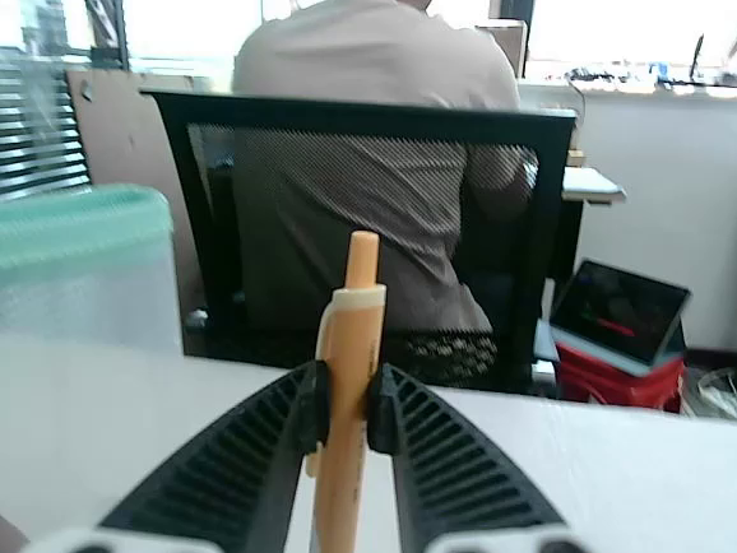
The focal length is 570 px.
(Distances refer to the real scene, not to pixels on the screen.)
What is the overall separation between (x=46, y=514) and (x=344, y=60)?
1.932ft

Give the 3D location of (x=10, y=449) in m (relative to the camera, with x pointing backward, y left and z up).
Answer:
(-0.403, 0.250, -0.121)

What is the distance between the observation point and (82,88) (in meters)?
1.01

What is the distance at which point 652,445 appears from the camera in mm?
451

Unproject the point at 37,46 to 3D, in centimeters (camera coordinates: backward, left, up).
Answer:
(-105.0, 59.8, 41.6)

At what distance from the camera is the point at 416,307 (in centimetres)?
70.3

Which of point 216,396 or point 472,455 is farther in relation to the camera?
point 216,396

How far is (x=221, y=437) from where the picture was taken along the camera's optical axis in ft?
0.34

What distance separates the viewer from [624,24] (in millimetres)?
1726

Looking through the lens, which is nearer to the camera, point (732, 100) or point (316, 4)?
point (316, 4)

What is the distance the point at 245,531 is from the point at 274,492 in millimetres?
15

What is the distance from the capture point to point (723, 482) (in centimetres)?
41.6

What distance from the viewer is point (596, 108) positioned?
5.834 feet

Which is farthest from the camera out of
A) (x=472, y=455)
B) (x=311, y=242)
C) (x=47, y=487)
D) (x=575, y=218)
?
(x=575, y=218)

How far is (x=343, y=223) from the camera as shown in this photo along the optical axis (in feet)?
2.22

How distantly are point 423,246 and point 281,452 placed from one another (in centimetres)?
58.6

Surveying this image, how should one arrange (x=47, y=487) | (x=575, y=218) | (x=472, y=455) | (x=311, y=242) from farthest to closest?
1. (x=575, y=218)
2. (x=311, y=242)
3. (x=47, y=487)
4. (x=472, y=455)

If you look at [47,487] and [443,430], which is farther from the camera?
[47,487]

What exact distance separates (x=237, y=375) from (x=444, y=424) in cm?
42.8

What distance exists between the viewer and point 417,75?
719 millimetres

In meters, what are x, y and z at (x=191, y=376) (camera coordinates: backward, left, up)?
(-0.506, 0.155, -0.088)

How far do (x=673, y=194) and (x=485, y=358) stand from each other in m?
1.45

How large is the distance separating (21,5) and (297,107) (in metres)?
0.75
